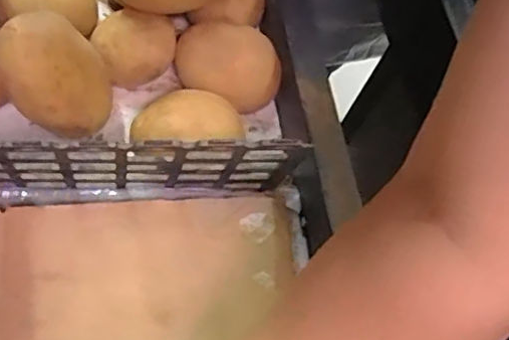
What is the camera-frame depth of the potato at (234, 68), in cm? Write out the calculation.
Edge pixels: (174, 66), (281, 66)
True size parallel to the image plane ~ 8.5 cm
Apparent size = 281 - 174 = 107 px
Focal length ~ 600 px
Depth = focal length * true size / apparent size = 600 * 8.5 / 107 = 47.7 cm
